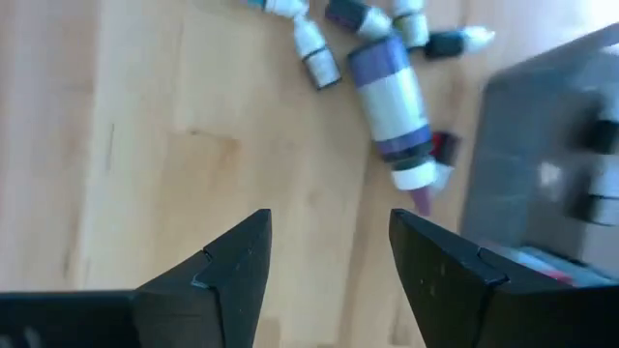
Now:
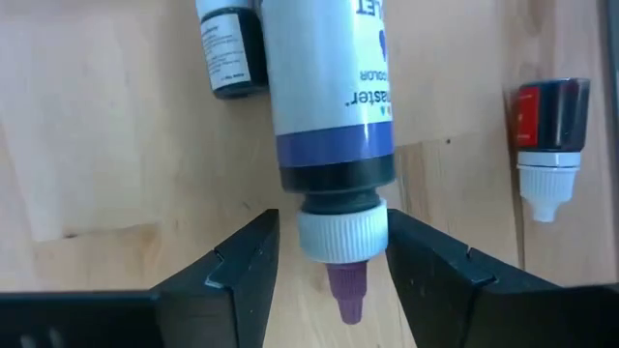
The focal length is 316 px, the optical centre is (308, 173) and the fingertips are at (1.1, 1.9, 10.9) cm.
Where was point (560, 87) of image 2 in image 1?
[448, 137]
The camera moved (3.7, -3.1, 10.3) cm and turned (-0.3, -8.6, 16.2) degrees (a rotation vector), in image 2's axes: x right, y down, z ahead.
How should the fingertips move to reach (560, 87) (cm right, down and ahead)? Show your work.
In image 1: (448, 137)
Lens distortion: small
Corrected for the turn = (448, 137) rotated by (0.3, 8.6, -16.2) degrees = (491, 85)
Shift in x = 491 − 560 = -69 px
Pixels from centre = 491 − 308 = 183 px
Depth = (focal length × move right − pixels from centre × move ahead) / shift = (316 × 3.7 − 183 × 10.3) / (-69) = (1169.2 − 1884.9) / (-69) = -715.7 / (-69) = 10.4 cm
Right of the camera = (x − centre x) × depth / focal length = (560 − 308) × 10.4 / 316 = 8.3 cm
Down from the camera = (y − centre y) × depth / focal length = (87 − 173) × 10.4 / 316 = -2.8 cm
Offset = (right, down, depth) − fingertips = (8.3, -2.8, 10.4) − (1.1, 1.9, 10.9) = (7.2, -4.7, -0.5) cm
Would closing now pinch that exact spot? no
